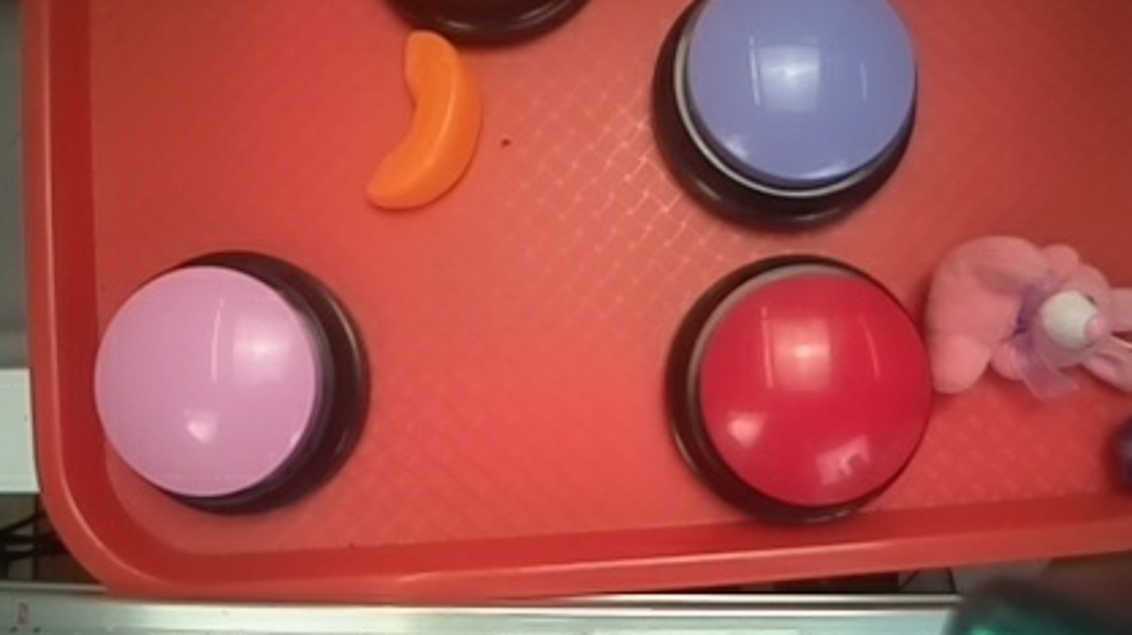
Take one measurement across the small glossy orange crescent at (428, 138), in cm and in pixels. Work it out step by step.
Actual span ≈ 5.5 cm
Edges: (410, 209), (454, 46)
Apparent span = √((454 − 410)² + (209 − 46)²) = 169 px
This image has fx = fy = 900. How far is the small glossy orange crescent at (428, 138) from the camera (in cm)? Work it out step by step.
Depth = focal length × actual span / apparent span = 900 × 5.5 / 169 = 29.3 cm
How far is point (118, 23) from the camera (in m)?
0.31
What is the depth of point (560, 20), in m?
0.30
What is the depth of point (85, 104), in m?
0.30
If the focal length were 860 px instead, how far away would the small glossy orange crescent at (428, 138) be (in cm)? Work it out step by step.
Depth = focal length × actual span / apparent span = 860 × 5.5 / 169 = 28.0 cm
